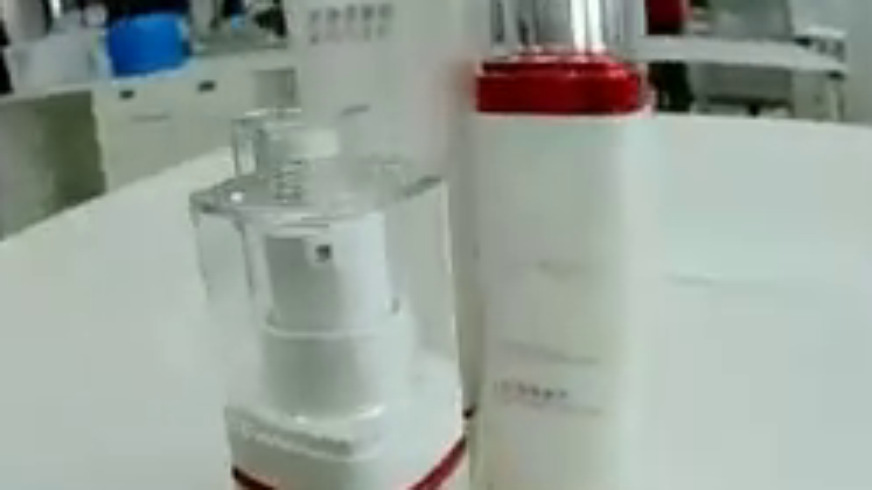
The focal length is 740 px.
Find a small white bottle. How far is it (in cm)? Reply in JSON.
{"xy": [316, 246], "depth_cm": 8.1}
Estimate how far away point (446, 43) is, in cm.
16.4
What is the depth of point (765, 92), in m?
2.998
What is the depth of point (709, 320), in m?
0.314
